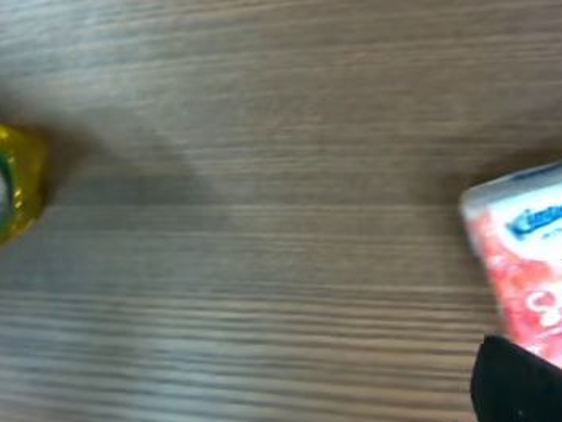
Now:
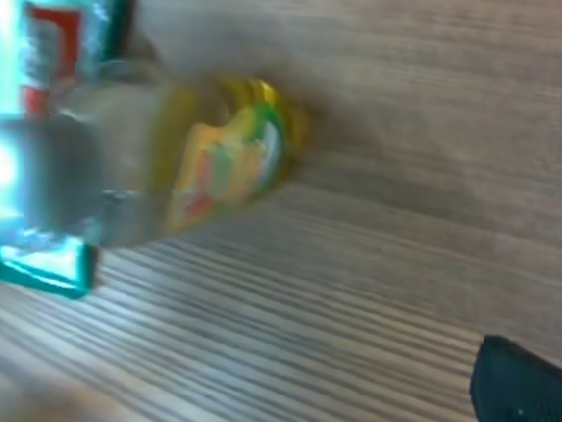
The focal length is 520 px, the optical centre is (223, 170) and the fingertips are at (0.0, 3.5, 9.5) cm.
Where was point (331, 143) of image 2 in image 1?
[70, 158]
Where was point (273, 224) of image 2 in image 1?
[49, 248]
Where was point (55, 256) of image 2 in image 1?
out of view
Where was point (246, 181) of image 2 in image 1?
out of view
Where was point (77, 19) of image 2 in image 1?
out of view
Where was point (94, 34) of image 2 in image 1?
out of view
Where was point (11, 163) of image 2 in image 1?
out of view
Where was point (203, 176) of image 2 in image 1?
out of view
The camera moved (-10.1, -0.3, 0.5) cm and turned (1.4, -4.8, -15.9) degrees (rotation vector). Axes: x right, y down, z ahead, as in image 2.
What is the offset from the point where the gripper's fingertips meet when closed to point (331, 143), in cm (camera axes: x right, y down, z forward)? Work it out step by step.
In image 1: (70, 158)
Lens distortion: small
With the camera's turn undone = (70, 158) rotated by (-1.4, 4.8, 15.9) degrees = (123, 136)
Disparity in x = 123 - 331 = -208 px
Pixels from centre = 123 - 223 = -100 px
Depth = (focal length * move right - pixels from centre * move ahead) / disparity = (520 * (-10.1) - (-100) * 0.5) / (-208) = (-5252 - (-50)) / (-208) = -5202 / (-208) = 25.0 cm
Right of the camera = (x - centre x) * depth / focal length = (331 - 223) * 25.0 / 520 = 5.2 cm
Down from the camera = (y - centre y) * depth / focal length = (143 - 170) * 25.0 / 520 = -1.3 cm
From the fingertips = (right, down, depth) - fingertips = (5.2, -1.3, 25.0) - (0.0, 3.5, 9.5) = (5.2, -4.8, 15.5) cm
If I closed now, would that point be between the fingertips? no
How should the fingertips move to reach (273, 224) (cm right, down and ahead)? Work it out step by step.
In image 1: (49, 248)
Lens distortion: small
With the camera's turn undone = (49, 248) rotated by (-1.4, 4.8, 15.9) degrees = (79, 215)
Disparity in x = 79 - 273 = -194 px
Pixels from centre = 79 - 223 = -144 px
Depth = (focal length * move right - pixels from centre * move ahead) / disparity = (520 * (-10.1) - (-144) * 0.5) / (-194) = (-5252 - (-72)) / (-194) = -5180 / (-194) = 26.7 cm
Right of the camera = (x - centre x) * depth / focal length = (273 - 223) * 26.7 / 520 = 2.6 cm
Down from the camera = (y - centre y) * depth / focal length = (224 - 170) * 26.7 / 520 = 2.8 cm
From the fingertips = (right, down, depth) - fingertips = (2.6, 2.8, 26.7) - (0.0, 3.5, 9.5) = (2.6, -0.7, 17.2) cm
If I closed now, would that point be between the fingertips? no
